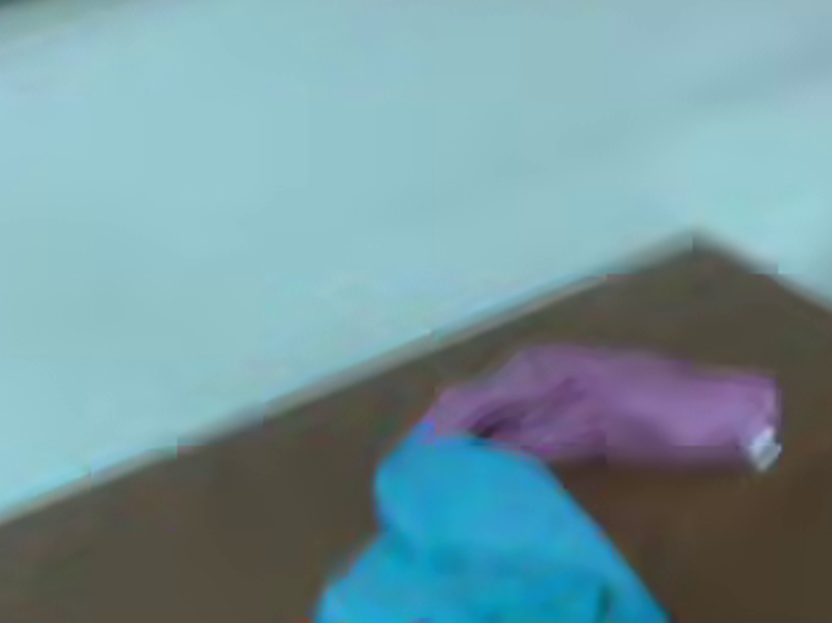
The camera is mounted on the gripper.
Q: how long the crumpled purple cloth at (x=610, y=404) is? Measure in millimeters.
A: ~254 millimeters
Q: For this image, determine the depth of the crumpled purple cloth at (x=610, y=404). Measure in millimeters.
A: ~640 millimeters
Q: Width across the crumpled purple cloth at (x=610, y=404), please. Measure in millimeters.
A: ~83 millimeters
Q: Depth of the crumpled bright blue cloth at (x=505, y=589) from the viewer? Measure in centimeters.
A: ~55 centimeters
